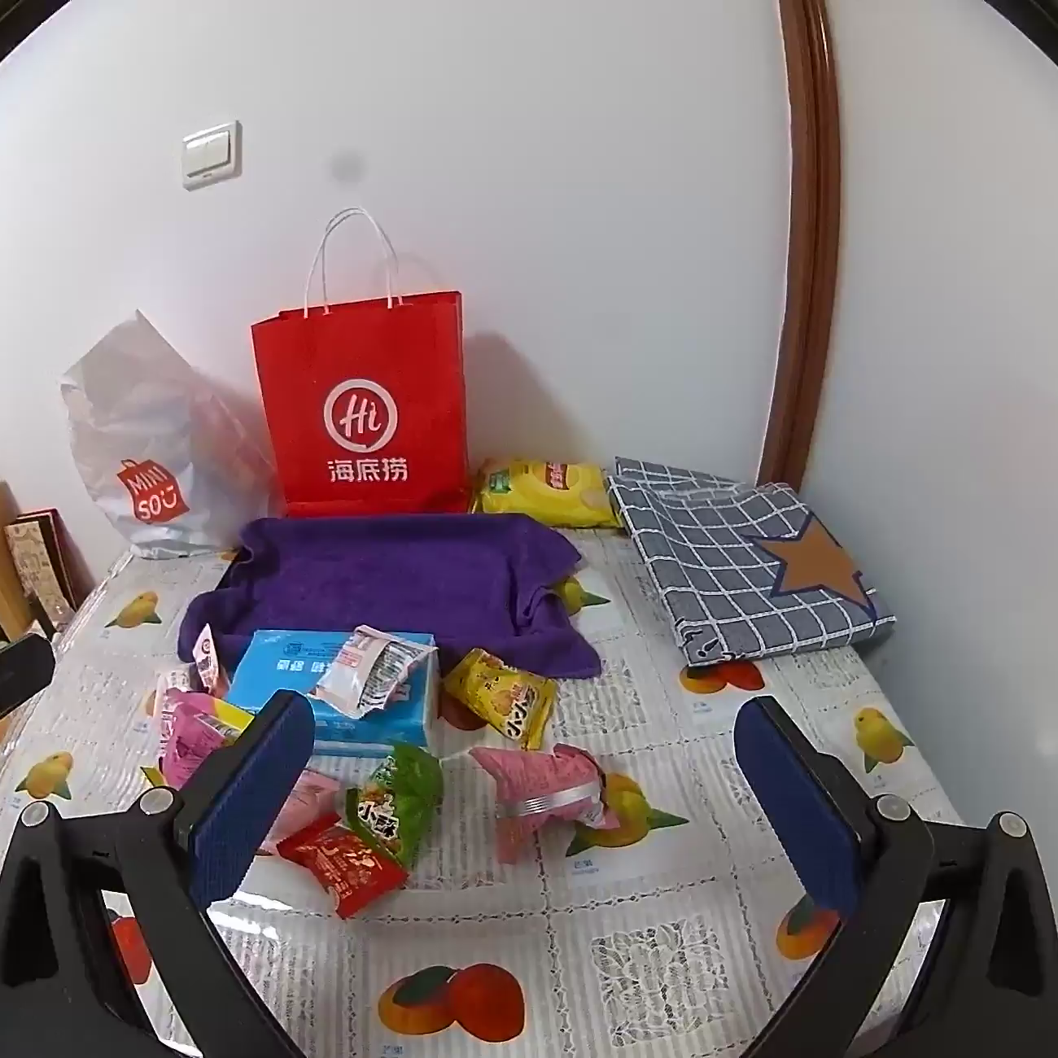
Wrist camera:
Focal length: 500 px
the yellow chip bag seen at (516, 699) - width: 5 cm
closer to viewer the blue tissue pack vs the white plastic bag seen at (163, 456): The blue tissue pack
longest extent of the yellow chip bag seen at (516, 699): 8 cm
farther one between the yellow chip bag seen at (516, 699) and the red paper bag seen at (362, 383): The red paper bag
